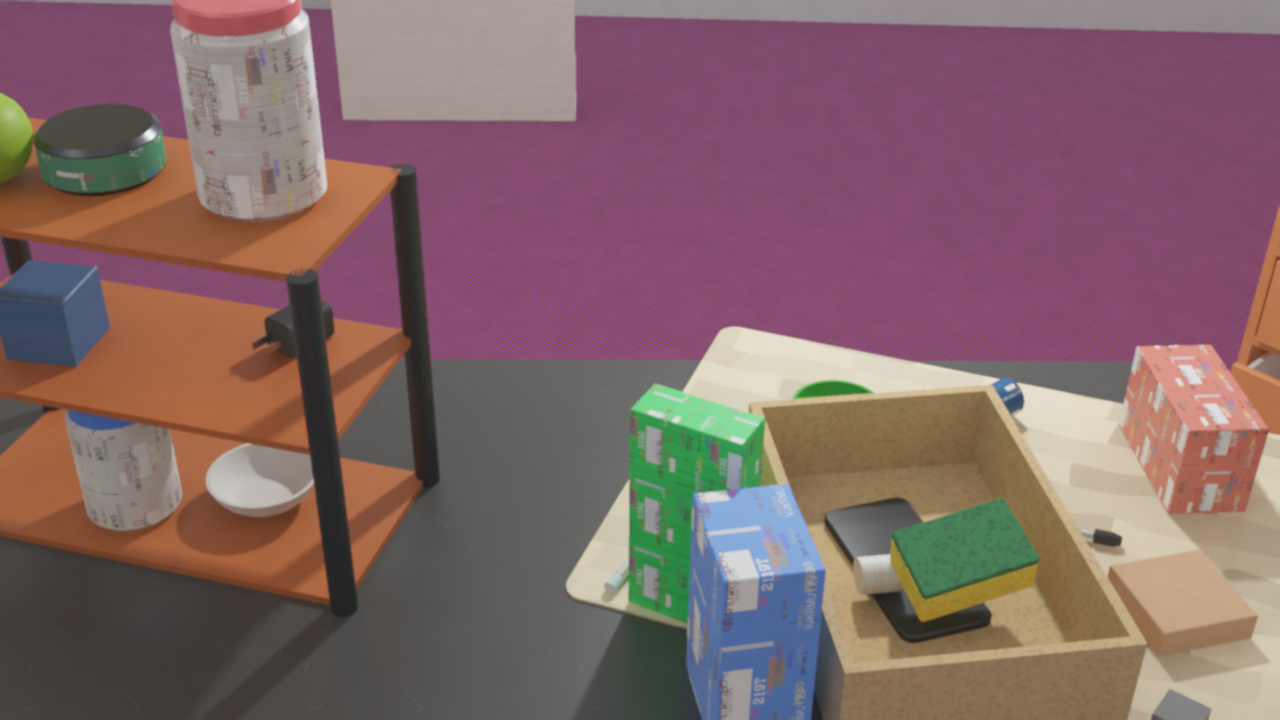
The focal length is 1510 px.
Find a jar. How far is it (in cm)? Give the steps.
Position in the image: (124, 470)
Opposite edges: (78, 474), (174, 455)
Apparent size = √((174 - 78)² + (474 - 455)²) = 98 px
Actual size ≈ 7.0 cm
Distance from the camera = focal length × actual size / apparent size = 1510 × 7.0 / 98 = 107.9 cm
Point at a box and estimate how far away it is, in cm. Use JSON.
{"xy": [1192, 429], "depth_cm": 116.1}
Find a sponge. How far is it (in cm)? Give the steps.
Position in the image: (963, 559)
Opposite edges: (899, 579), (1027, 538)
Apparent size = √((1027 - 899)² + (579 - 538)²) = 134 px
Actual size ≈ 9.4 cm
Distance from the camera = focal length × actual size / apparent size = 1510 × 9.4 / 134 = 105.9 cm
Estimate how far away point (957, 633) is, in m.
1.080
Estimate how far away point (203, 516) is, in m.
1.182
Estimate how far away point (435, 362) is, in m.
1.380
